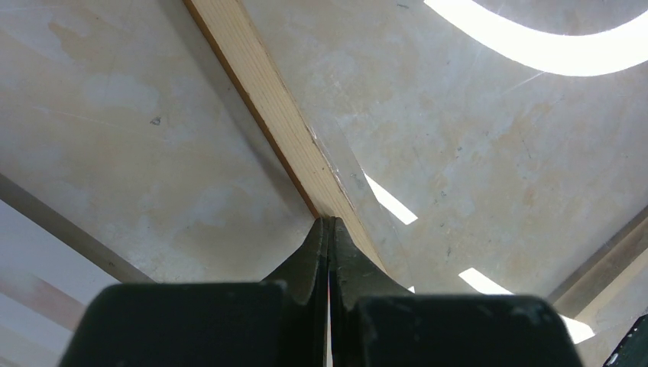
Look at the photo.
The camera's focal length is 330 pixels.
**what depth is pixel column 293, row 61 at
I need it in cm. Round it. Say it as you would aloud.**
fifteen centimetres

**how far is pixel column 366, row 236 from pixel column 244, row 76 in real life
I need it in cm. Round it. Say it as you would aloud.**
nine centimetres

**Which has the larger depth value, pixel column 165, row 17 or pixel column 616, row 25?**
pixel column 616, row 25

